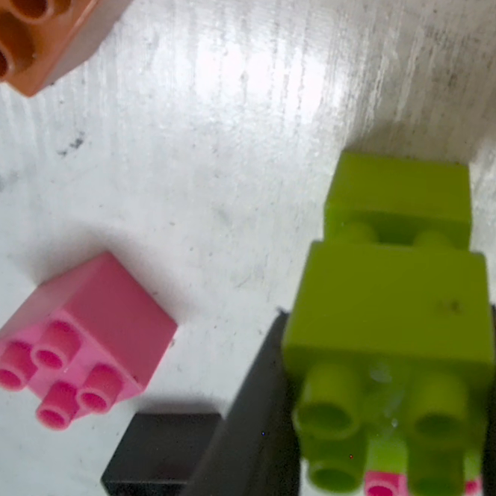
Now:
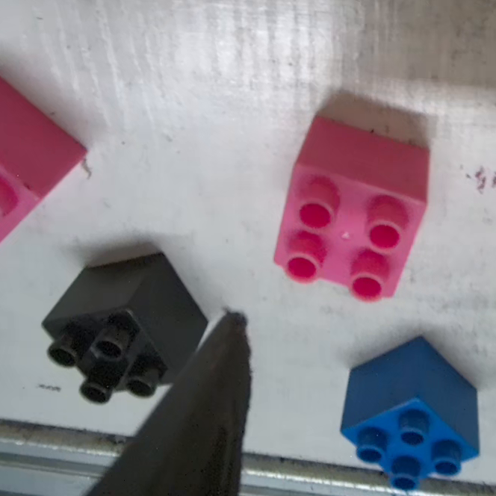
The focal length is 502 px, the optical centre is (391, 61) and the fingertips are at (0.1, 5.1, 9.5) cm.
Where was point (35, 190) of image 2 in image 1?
[139, 380]
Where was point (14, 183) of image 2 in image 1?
[123, 374]
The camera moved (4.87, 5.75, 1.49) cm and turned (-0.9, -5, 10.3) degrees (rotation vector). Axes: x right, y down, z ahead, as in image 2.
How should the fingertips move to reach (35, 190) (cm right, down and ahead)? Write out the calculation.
In image 1: (139, 380)
Lens distortion: small
With the camera's turn undone = (139, 380) rotated by (0.9, 5, -10.3) degrees = (250, 393)
Disparity in x = 250 - 35 = 215 px
Pixels from centre = 250 - 391 = -141 px
Depth = (focal length * move right - pixels from centre * move ahead) / disparity = (502 * 4.87 - (-141) * 1.49) / 215 = (2444.74 - (-210.09)) / 215 = 2654.83 / 215 = 12.3 cm
Right of the camera: about -8.8 cm
Down from the camera: about 3.0 cm
Offset = (right, down, depth) - fingertips = (-8.8, 3.0, 12.3) - (0.1, 5.1, 9.5) = (-8.9, -2.1, 2.8) cm
Between the fingers? no
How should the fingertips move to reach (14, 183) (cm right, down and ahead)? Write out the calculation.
In image 1: (123, 374)
Lens distortion: small
With the camera's turn undone = (123, 374) rotated by (0.9, 5, -10.3) degrees = (235, 389)
Disparity in x = 235 - 14 = 221 px
Pixels from centre = 235 - 391 = -156 px
Depth = (focal length * move right - pixels from centre * move ahead) / disparity = (502 * 4.87 - (-156) * 1.49) / 221 = (2444.74 - (-232.44)) / 221 = 2677.18 / 221 = 12.1 cm
Right of the camera = (x - centre x) * depth / focal length = (14 - 391) * 12.1 / 502 = -9.1 cm
Down from the camera = (y - centre y) * depth / focal length = (183 - 61) * 12.1 / 502 = 2.9 cm
Offset = (right, down, depth) - fingertips = (-9.1, 2.9, 12.1) - (0.1, 5.1, 9.5) = (-9.2, -2.2, 2.6) cm
Between the fingers? no
